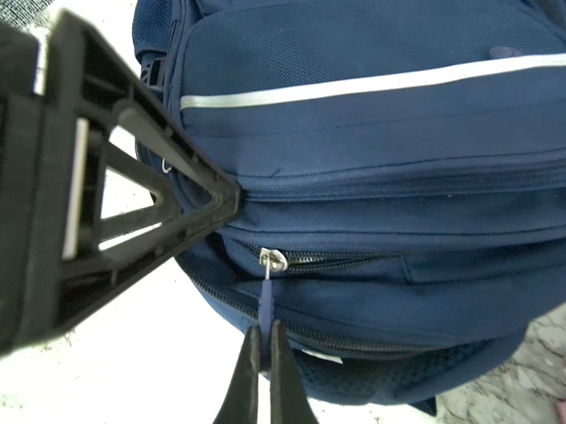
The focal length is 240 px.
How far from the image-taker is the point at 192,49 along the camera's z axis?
136 millimetres

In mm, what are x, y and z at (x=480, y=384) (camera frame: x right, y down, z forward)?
(129, 106, 166)

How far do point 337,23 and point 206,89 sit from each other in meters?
0.078

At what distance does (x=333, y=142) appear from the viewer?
4.32 inches

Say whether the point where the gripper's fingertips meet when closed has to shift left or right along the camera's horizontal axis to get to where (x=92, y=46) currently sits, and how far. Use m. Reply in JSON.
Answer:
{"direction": "left", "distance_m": 0.037}

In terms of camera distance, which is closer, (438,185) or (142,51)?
(438,185)

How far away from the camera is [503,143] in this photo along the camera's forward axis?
0.101 m

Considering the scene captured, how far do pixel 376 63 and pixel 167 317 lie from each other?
21.2 centimetres

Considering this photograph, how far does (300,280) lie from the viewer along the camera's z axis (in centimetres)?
12.7

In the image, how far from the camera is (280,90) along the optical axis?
0.120m

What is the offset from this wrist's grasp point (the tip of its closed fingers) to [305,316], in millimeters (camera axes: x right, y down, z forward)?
(16, -3, 21)

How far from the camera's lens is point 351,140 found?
108 millimetres

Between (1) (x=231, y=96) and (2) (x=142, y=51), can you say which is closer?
(1) (x=231, y=96)

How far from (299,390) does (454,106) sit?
4.78 inches

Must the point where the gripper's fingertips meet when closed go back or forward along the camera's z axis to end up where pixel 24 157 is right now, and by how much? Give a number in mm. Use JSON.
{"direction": "back", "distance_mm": 52}

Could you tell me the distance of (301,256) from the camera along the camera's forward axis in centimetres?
12.2

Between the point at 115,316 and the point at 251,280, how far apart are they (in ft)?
0.470

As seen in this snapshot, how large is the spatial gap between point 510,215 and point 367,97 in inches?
2.97

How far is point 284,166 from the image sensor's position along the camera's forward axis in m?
0.111

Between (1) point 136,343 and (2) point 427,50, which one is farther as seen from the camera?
(1) point 136,343

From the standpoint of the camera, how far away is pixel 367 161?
0.341 feet

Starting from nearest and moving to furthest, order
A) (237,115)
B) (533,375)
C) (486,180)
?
(486,180) < (237,115) < (533,375)

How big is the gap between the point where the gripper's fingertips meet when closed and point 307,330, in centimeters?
2.3

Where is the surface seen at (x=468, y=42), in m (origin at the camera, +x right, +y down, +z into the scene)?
(0.090, -0.077, 0.120)

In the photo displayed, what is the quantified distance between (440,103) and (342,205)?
0.060 metres

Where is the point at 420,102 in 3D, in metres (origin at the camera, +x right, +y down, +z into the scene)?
(0.061, -0.046, 0.110)

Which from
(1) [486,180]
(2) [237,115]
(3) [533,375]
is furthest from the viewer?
(3) [533,375]
